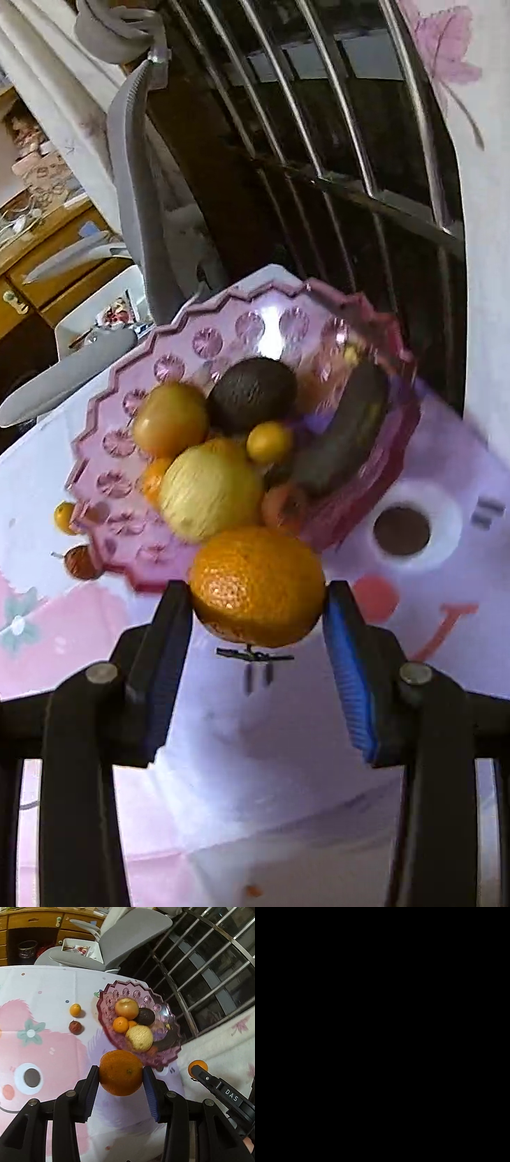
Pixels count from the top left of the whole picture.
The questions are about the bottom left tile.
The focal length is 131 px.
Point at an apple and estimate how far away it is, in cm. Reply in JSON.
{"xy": [127, 1008], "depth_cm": 32.9}
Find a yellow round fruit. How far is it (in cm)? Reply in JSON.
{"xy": [139, 1037], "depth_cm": 28.7}
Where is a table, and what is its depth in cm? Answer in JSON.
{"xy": [45, 988], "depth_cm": 32.3}
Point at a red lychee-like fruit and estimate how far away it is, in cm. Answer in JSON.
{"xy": [75, 1026], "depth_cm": 29.3}
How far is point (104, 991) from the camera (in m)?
0.321
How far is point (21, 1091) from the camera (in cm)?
19.8
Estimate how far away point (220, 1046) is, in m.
0.273
